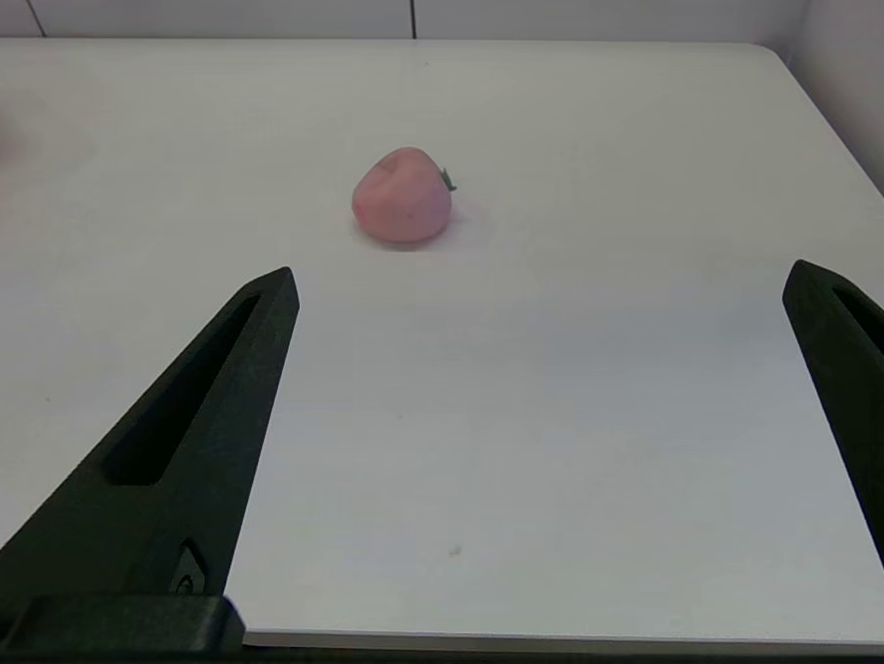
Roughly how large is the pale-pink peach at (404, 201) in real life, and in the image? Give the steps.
Real size ≈ 6.2 cm
Endpoints: (371, 235), (438, 167)
Size in the image = √((438 - 371)² + (235 - 167)²) = 95 px
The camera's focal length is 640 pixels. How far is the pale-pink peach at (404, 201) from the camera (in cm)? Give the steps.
Depth = focal length × real size / size in the image = 640 × 6.2 / 95 = 41.8 cm
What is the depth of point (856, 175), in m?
0.482
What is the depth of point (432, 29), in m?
0.681
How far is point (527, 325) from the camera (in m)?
0.361
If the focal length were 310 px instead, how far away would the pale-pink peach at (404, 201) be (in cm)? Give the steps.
Depth = focal length × real size / size in the image = 310 × 6.2 / 95 = 20.2 cm
